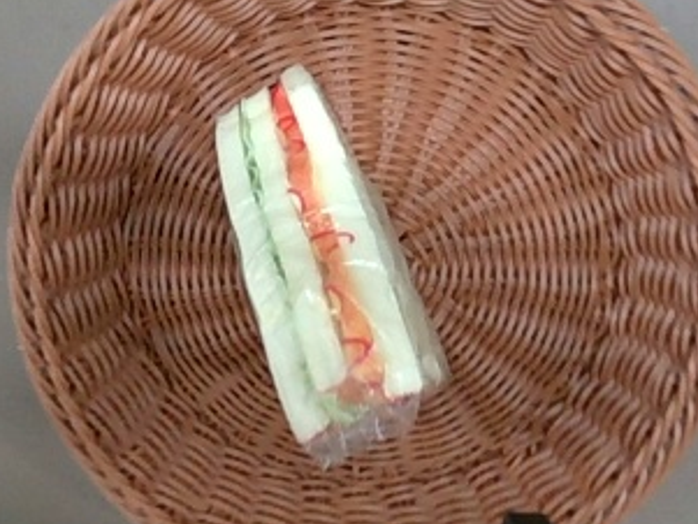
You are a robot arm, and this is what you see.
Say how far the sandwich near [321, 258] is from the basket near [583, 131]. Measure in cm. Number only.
14.5
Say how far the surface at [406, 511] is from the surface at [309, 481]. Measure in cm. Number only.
4.7
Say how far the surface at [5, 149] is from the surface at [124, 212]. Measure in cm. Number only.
6.5
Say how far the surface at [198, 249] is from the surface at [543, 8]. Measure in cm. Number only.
17.9
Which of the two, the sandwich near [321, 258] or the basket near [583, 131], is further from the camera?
basket
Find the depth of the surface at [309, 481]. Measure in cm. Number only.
42.5
